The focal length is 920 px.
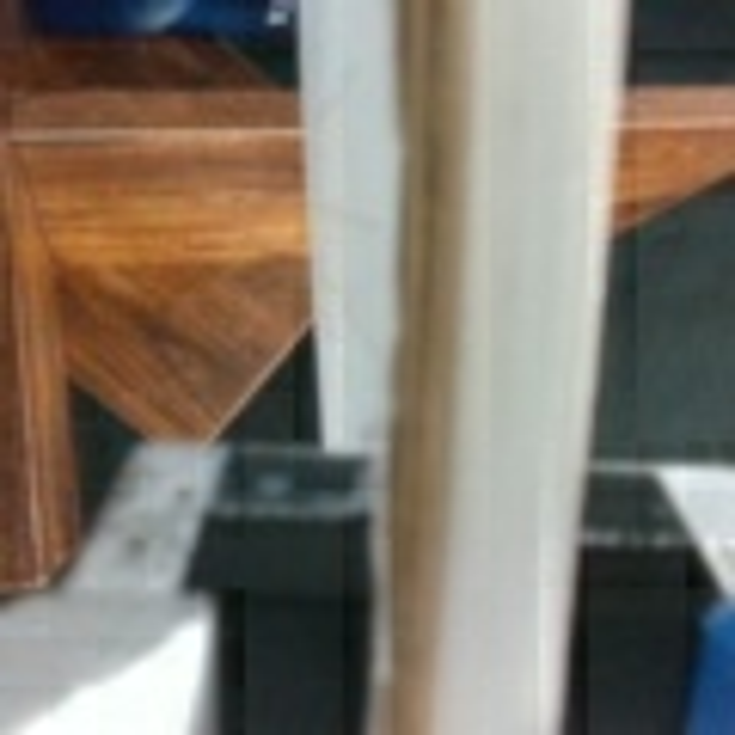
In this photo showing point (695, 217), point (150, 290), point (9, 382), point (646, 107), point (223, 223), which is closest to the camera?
point (9, 382)

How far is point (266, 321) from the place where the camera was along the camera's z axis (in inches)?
15.78

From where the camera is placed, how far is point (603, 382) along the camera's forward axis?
62.2 centimetres

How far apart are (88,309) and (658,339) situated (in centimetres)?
37.7

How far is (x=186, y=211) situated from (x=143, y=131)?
0.075 m

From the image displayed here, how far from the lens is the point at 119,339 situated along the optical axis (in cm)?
39.1

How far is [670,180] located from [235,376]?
19.2 cm

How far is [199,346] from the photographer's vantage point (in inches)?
15.57

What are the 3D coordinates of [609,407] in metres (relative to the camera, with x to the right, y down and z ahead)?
(0.143, 0.007, 0.624)

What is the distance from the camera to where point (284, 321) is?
1.319ft

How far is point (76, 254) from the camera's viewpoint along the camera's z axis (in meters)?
0.361

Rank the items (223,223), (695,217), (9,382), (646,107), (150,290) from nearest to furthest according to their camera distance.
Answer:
(9,382) < (646,107) < (223,223) < (150,290) < (695,217)

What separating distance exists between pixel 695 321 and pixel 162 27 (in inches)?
15.08

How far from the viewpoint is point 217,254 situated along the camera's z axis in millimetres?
387

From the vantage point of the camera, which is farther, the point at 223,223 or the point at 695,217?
the point at 695,217

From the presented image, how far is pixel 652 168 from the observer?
329 mm

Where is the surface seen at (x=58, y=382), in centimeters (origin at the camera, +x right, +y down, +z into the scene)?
(-12.2, -0.5, 33.7)

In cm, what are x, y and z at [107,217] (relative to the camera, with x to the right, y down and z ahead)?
(-9.8, -6.1, 31.6)

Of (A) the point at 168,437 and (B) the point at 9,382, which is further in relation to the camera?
(A) the point at 168,437

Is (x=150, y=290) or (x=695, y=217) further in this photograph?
(x=695, y=217)

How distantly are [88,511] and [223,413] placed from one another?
307mm

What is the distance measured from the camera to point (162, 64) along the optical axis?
39.6 centimetres
